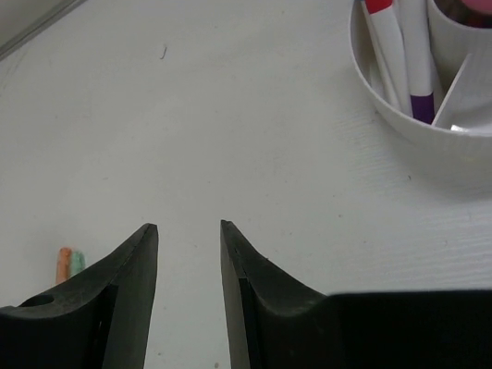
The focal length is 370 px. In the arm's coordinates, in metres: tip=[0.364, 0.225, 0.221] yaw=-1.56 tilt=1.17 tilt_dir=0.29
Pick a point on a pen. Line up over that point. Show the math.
Pen: at (416, 22)
Where the gripper would land: (324, 245)
Error right in the picture ≈ 0.088 m
Error up in the picture ≈ 0.116 m
Picture right, in the arm's axes = (cos(yaw), sin(yaw)) = (cos(-1.56), sin(-1.56)) = (0.011, -1.000)
Picture up, in the arm's axes = (-sin(yaw), cos(yaw)) = (1.000, 0.011)
Move = error right · picture right + error up · picture up = 0.088 · (0.011, -1.000) + 0.116 · (1.000, 0.011) = (0.117, -0.087) m
New position = tip + move = (0.364, 0.225) + (0.117, -0.087) = (0.481, 0.138) m
Length of the move = √(0.117² + (-0.087)²) = 0.146 m
Lined up to begin with (within 0.02 m)? 0.146 ≥ 0.02, so no
